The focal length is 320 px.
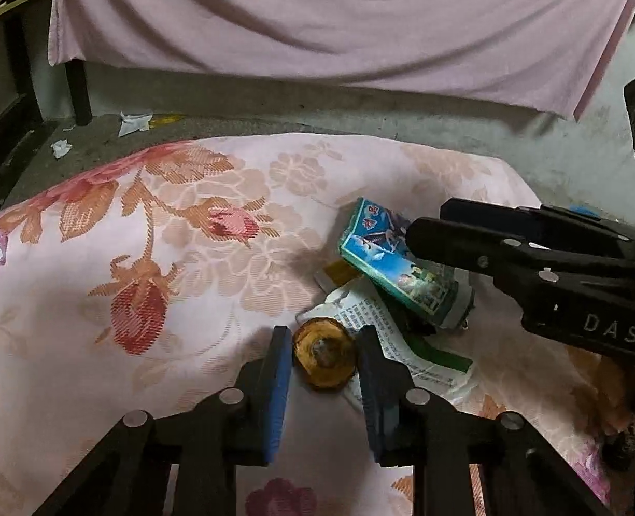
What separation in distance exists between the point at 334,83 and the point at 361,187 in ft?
2.559

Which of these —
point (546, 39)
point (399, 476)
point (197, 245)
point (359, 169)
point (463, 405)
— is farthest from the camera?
point (546, 39)

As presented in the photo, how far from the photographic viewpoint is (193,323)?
11.6 centimetres

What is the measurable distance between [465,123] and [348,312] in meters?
1.143

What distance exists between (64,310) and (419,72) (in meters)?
0.972

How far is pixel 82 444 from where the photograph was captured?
0.070 metres

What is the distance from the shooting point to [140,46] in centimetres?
62.0

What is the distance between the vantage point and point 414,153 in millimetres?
205

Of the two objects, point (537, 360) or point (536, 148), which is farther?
point (536, 148)

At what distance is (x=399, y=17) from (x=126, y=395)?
0.939m

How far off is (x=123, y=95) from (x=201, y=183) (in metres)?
1.068

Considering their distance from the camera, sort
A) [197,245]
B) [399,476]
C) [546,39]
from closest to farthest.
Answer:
[399,476]
[197,245]
[546,39]

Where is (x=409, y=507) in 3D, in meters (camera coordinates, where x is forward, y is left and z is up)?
(0.082, -0.032, -0.087)

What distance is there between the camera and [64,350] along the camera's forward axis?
0.089m

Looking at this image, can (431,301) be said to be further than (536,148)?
No

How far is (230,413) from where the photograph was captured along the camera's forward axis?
0.233ft

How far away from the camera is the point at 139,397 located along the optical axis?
8.9cm

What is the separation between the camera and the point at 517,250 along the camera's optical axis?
0.313ft

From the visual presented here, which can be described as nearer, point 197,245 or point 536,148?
point 197,245

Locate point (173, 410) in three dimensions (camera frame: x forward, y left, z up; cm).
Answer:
(9.0, 4.9, -5.2)

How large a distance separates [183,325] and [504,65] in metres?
1.072

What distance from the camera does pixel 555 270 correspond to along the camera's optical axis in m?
0.085

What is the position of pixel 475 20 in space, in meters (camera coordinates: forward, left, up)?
(0.624, -0.444, 0.669)
